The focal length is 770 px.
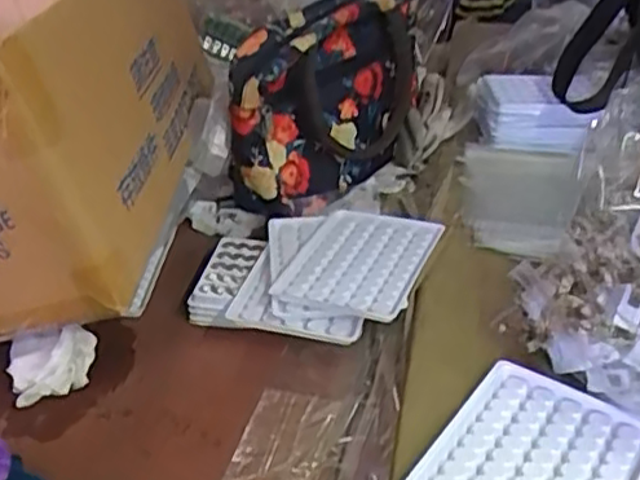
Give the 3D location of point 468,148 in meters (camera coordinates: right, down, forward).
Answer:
(0.136, -0.084, 0.707)

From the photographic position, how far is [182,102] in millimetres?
656

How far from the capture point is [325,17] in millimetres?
654

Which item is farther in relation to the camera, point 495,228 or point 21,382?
point 495,228

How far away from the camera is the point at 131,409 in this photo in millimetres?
486

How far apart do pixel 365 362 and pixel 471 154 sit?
273 millimetres

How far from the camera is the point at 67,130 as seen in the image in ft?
1.409

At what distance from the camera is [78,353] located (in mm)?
506

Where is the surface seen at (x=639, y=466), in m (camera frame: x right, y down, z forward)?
(0.162, 0.115, 0.399)

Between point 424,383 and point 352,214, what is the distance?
183 mm

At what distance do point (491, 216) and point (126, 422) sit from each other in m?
0.308

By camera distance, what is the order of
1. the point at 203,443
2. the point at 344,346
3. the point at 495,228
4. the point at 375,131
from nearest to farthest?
the point at 203,443 < the point at 344,346 < the point at 495,228 < the point at 375,131

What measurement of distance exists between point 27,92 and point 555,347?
1.062ft

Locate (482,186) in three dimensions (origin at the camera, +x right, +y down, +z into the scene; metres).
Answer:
(0.138, -0.045, 0.655)

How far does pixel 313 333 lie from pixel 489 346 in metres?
0.116

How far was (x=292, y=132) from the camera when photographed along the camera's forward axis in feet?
2.118

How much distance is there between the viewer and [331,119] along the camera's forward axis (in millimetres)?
672

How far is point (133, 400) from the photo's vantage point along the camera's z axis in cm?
49.3

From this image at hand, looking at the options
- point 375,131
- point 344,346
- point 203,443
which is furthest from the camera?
point 375,131

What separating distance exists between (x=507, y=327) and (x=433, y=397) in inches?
2.62

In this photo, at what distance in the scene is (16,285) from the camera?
17.70 inches

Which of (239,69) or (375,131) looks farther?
(375,131)
